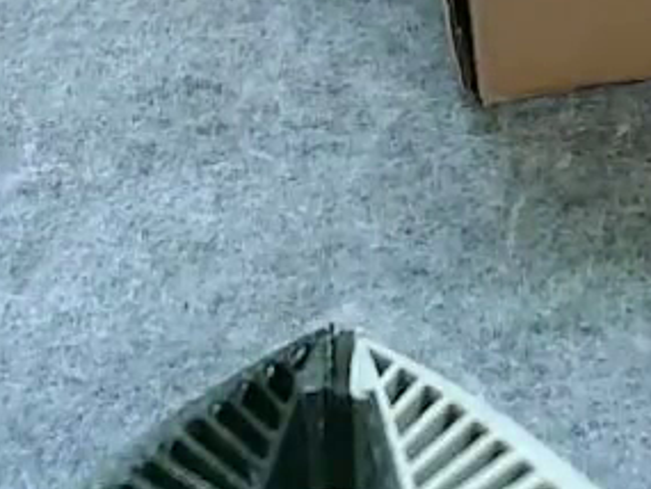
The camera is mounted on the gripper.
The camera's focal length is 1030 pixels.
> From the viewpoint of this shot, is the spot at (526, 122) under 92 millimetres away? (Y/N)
N
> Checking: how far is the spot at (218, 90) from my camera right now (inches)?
8.3 inches
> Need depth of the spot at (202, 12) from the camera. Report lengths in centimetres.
22.0 centimetres
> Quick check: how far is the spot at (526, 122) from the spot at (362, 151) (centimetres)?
3.2 centimetres
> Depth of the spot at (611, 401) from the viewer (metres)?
0.168 metres
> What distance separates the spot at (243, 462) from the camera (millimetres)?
107 millimetres
